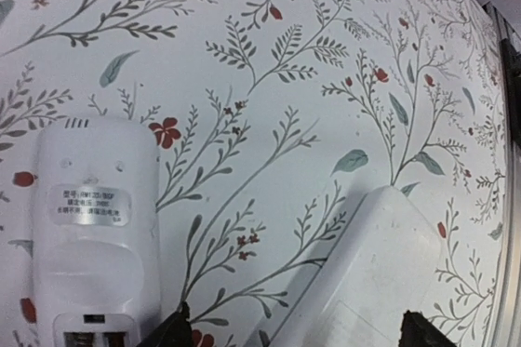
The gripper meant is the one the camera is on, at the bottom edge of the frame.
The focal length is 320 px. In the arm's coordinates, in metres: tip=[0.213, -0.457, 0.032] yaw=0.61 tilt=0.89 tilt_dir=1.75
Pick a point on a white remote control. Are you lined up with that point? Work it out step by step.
White remote control: at (88, 230)
Where the gripper would land, going straight down: (261, 319)
Gap right in the picture ~ -0.067 m
Gap up in the picture ~ 0.027 m
Picture right, in the arm's axes = (cos(yaw), sin(yaw)) = (cos(0.61), sin(0.61)) = (0.820, 0.573)
Picture up, in the arm's axes = (-sin(yaw), cos(yaw)) = (-0.573, 0.820)
Move = gap right * picture right + gap up * picture up = -0.067 * (0.820, 0.573) + 0.027 * (-0.573, 0.820) = (-0.070, -0.016) m
Target = tip + move = (0.213, -0.457) + (-0.070, -0.016) = (0.143, -0.473) m
Length of the move = sqrt((-0.070)**2 + (-0.016)**2) = 0.072 m
Lined up (within 0.02 m)? 0.072 >= 0.02, so no
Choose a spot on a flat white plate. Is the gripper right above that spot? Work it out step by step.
Flat white plate: at (372, 286)
Where the gripper would land, going straight down: (261, 319)
Gap right in the picture ~ 0.043 m
Gap up in the picture ~ 0.013 m
Picture right, in the arm's axes = (cos(yaw), sin(yaw)) = (cos(0.61), sin(0.61)) = (0.820, 0.573)
Picture up, in the arm's axes = (-sin(yaw), cos(yaw)) = (-0.573, 0.820)
Move = gap right * picture right + gap up * picture up = 0.043 * (0.820, 0.573) + 0.013 * (-0.573, 0.820) = (0.028, 0.035) m
Target = tip + move = (0.213, -0.457) + (0.028, 0.035) = (0.241, -0.422) m
Length of the move = sqrt(0.028**2 + 0.035**2) = 0.045 m
Lined up (within 0.02 m)? 0.045 >= 0.02, so no
